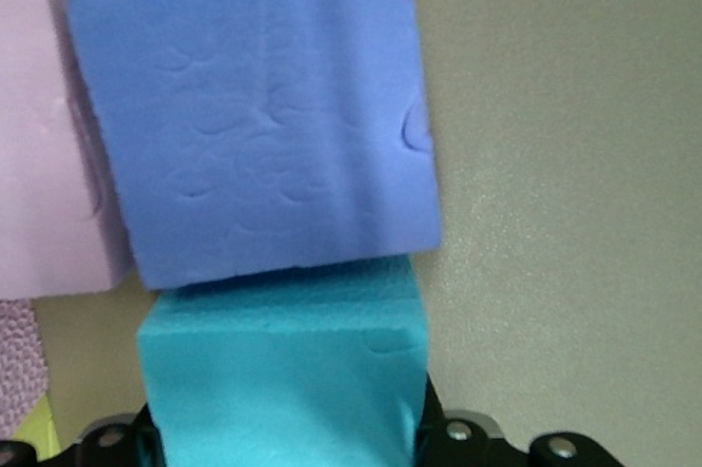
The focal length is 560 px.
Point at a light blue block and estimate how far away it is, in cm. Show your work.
Location: (284, 378)
Opposite edges: (154, 416), (425, 381)
Size in the image = sqrt((425 - 154)^2 + (416 - 381)^2) = 273 px
True size: about 5.7 cm
Distance = focal length * true size / size in the image = 560 * 5.7 / 273 = 11.7 cm
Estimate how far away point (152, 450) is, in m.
0.117
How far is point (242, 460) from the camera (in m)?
0.117
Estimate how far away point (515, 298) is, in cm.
17.6
